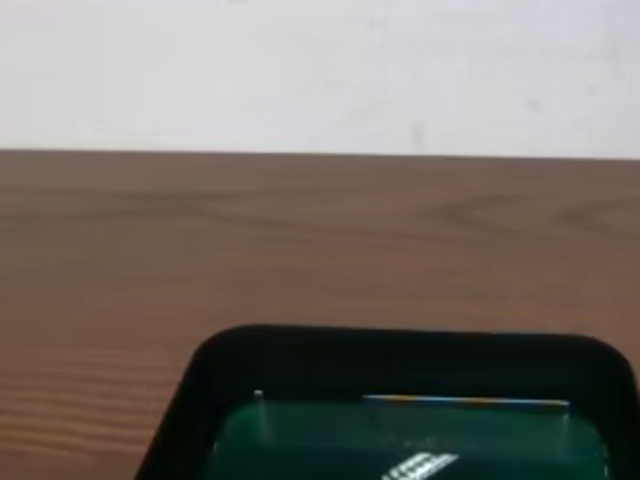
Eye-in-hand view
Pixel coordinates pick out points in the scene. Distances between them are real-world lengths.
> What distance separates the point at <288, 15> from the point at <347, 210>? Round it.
15 centimetres
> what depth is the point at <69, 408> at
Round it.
38 centimetres
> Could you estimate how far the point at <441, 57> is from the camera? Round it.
56 centimetres
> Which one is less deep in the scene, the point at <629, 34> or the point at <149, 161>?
The point at <629, 34>
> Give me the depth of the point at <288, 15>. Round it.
56 centimetres
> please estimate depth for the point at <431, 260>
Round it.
47 centimetres
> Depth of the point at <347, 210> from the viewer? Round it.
54 centimetres
